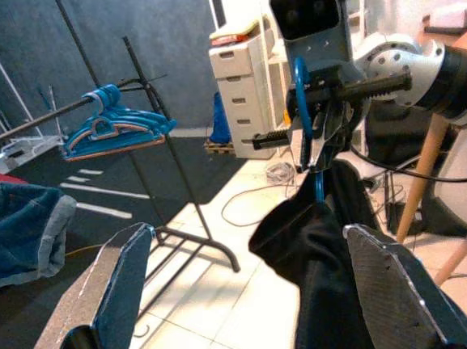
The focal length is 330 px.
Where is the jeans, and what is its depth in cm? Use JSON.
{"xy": [10, 233], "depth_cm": 74.9}
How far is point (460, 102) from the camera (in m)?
0.297
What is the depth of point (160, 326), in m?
1.195
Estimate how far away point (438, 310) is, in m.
0.068
